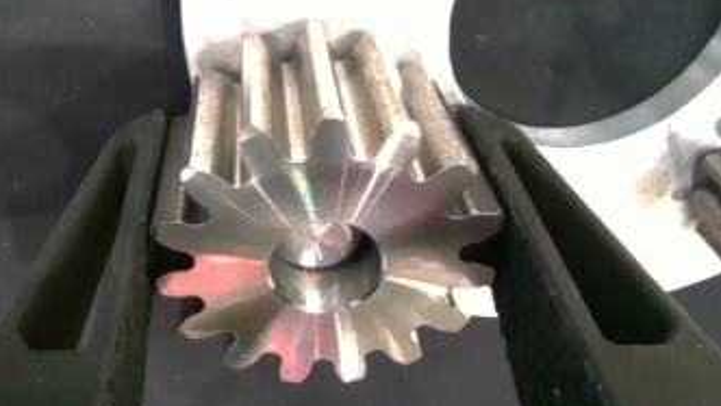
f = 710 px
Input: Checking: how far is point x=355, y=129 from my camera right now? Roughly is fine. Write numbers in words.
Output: One hundred one millimetres.
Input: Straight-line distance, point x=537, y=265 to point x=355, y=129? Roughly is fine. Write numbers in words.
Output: Thirty millimetres.
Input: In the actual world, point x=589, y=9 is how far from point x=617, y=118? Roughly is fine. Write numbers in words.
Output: Twenty-three millimetres.
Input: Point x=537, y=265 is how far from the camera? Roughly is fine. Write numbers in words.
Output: Ninety-one millimetres.
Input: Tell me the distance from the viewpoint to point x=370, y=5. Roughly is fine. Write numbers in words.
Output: One hundred twelve millimetres.
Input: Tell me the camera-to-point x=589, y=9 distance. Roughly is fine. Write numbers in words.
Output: One hundred twenty-seven millimetres.
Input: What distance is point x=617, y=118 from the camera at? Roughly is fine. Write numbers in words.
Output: One hundred forty millimetres.
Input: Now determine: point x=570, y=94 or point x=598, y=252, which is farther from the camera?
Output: Point x=570, y=94.
